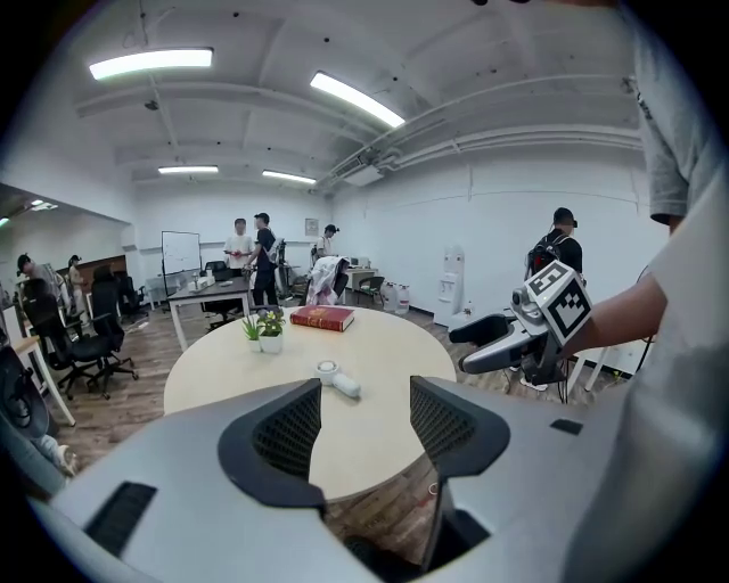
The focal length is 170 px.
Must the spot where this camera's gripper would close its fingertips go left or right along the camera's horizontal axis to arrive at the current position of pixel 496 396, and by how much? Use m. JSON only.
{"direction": "right", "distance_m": 0.058}

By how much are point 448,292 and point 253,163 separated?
5.066 m

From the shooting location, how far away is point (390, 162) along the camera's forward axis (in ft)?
9.277

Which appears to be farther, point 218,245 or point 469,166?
point 218,245

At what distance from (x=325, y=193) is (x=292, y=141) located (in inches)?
96.47

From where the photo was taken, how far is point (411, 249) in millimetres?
3260

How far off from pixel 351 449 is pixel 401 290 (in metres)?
3.184

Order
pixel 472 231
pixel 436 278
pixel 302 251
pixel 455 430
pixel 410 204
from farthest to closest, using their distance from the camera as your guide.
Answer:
pixel 302 251
pixel 410 204
pixel 436 278
pixel 472 231
pixel 455 430

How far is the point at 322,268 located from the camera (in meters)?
1.479

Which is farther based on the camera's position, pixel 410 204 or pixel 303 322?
pixel 410 204

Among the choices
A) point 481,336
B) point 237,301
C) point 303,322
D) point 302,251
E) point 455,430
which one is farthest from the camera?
point 302,251

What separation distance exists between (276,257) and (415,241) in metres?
2.498

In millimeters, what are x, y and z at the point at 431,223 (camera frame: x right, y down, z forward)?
(1220, -1269, 2900)

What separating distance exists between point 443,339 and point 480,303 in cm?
82.9

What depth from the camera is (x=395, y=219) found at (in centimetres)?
351.5

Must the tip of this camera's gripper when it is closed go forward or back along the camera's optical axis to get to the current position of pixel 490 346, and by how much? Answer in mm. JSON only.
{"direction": "forward", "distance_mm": 73}

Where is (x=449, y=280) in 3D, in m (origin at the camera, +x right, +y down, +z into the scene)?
(1.343, -0.196, 2.550)

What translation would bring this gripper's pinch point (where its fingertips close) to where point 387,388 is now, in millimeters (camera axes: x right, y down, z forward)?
(53, 196, 301)

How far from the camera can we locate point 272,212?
450.2cm

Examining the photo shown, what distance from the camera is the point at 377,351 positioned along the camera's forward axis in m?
0.596

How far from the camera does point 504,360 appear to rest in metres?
0.166

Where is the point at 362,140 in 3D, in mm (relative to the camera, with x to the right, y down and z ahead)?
(-29, -3005, 2728)

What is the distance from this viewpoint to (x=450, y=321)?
2.500 metres

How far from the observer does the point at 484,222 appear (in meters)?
2.194

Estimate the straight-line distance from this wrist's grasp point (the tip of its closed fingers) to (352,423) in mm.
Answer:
294

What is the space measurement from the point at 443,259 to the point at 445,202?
101.5 cm

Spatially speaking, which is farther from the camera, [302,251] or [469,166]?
[302,251]
